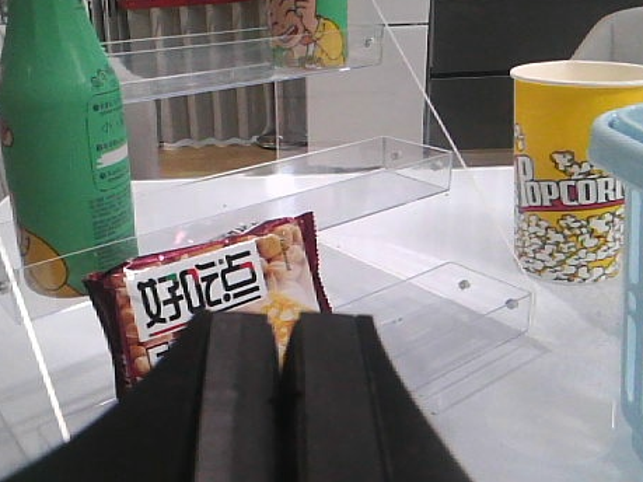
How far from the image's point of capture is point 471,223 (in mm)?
754

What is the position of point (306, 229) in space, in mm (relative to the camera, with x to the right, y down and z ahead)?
(-9, -7, 420)

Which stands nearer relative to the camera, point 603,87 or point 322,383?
point 322,383

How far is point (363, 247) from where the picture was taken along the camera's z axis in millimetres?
698

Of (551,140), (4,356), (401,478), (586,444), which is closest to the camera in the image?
(401,478)

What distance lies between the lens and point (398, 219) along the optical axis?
771 mm

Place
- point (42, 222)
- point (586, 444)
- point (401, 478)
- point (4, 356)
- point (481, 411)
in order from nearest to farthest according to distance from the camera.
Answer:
point (401, 478), point (42, 222), point (586, 444), point (481, 411), point (4, 356)

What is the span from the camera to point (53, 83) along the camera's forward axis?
0.337 meters

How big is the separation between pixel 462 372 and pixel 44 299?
28.1 centimetres

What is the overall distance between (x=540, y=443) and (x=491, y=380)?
66 millimetres

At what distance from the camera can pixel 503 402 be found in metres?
0.456

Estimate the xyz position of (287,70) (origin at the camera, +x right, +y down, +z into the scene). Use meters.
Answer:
(-0.027, -0.135, 0.539)

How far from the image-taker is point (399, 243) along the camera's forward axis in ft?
2.324

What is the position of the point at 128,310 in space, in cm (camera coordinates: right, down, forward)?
(-9.8, 3.5, 34.4)

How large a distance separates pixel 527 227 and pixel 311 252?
273 millimetres

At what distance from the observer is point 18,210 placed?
0.366 m

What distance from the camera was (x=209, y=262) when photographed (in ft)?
1.215

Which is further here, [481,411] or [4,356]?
[4,356]

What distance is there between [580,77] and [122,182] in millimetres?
424

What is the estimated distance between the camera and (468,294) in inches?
23.48

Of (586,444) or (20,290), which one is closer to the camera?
(20,290)

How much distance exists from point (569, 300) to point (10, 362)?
0.444m

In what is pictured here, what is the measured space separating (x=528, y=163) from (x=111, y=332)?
39.0 centimetres
